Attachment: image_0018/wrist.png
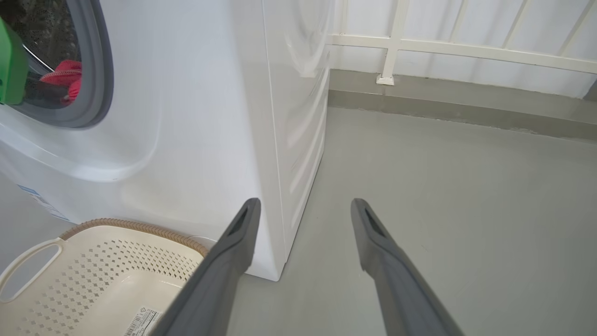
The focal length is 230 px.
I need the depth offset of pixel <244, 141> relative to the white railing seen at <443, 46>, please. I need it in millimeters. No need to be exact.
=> -672 mm.
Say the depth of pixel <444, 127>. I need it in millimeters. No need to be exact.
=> 895 mm.
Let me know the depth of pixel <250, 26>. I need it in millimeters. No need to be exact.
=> 165 mm.
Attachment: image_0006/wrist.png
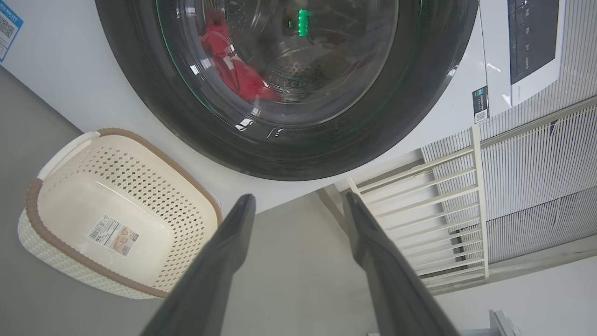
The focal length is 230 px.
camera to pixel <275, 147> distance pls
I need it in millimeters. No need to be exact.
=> 435 mm.
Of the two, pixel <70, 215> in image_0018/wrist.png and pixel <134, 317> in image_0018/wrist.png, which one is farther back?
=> Pixel <70, 215> in image_0018/wrist.png.
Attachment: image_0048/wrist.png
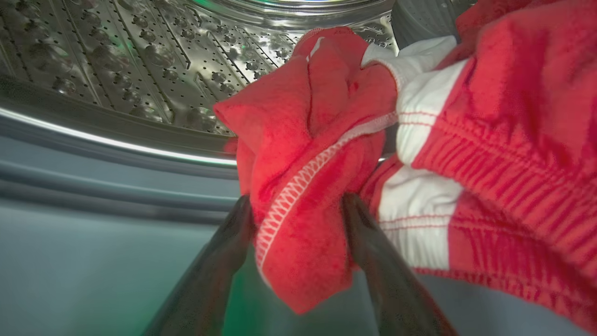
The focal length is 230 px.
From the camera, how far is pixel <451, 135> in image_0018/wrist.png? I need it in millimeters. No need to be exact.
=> 848 mm.
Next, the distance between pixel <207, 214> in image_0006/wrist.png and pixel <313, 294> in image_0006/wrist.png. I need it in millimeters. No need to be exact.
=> 770 mm.
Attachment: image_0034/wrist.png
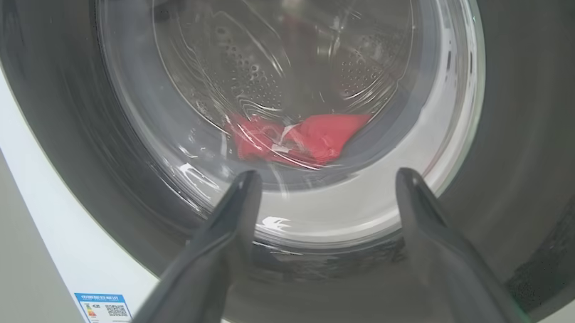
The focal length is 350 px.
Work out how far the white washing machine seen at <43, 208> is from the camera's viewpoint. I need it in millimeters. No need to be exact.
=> 432 mm.
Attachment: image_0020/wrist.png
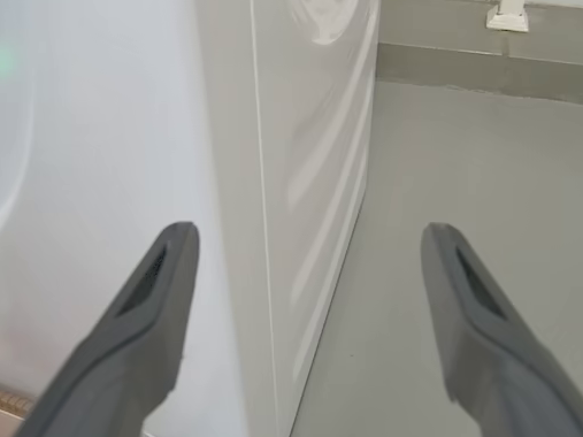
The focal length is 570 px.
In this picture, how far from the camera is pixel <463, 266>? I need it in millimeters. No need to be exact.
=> 95 mm.
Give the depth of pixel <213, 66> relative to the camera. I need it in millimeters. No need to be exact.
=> 207 mm.
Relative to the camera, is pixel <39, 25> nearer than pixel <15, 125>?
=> Yes.
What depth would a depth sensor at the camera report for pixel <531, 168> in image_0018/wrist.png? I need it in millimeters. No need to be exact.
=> 716 mm.
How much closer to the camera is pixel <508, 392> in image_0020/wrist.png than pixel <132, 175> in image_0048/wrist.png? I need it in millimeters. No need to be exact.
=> 36 mm.
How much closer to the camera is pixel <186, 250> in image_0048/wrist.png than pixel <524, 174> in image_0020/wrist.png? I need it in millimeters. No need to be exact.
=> 740 mm.
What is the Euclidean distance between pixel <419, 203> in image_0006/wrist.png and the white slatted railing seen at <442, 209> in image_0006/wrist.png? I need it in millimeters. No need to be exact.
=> 239 mm.
